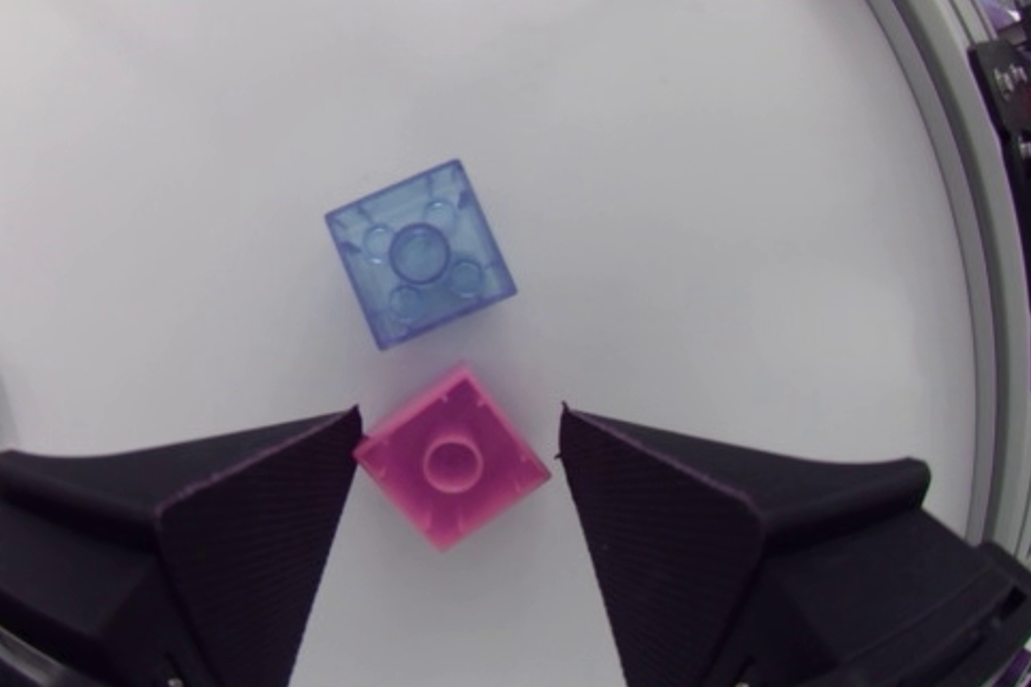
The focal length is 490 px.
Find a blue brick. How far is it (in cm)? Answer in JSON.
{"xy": [420, 253], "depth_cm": 10.1}
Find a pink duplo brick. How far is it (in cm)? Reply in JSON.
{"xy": [452, 465], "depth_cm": 10.1}
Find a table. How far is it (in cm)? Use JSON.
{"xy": [715, 180], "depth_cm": 12.5}
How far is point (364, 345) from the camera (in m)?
0.121
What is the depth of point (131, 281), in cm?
11.9
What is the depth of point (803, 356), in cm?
12.6
